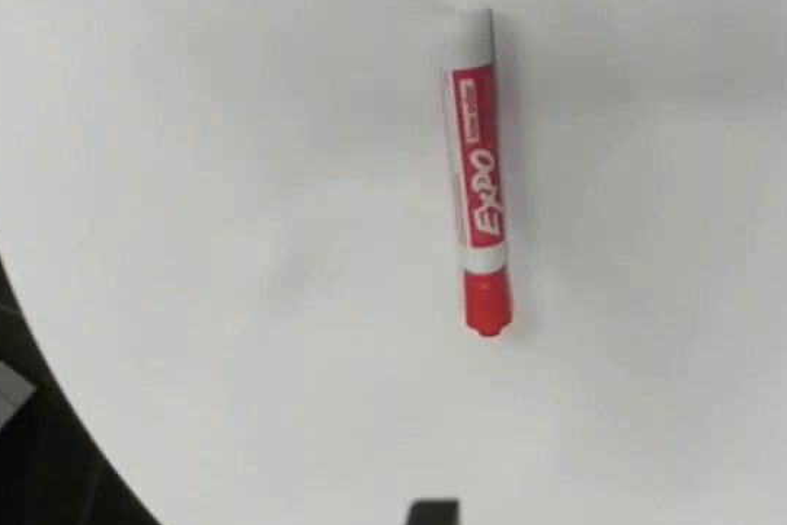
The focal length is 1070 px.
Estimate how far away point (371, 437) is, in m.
0.477
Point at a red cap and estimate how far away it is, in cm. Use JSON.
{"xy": [485, 303], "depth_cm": 41.2}
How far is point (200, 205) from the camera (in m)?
0.424
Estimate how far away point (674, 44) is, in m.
0.372
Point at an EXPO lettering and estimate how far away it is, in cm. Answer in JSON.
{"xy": [482, 195], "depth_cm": 38.8}
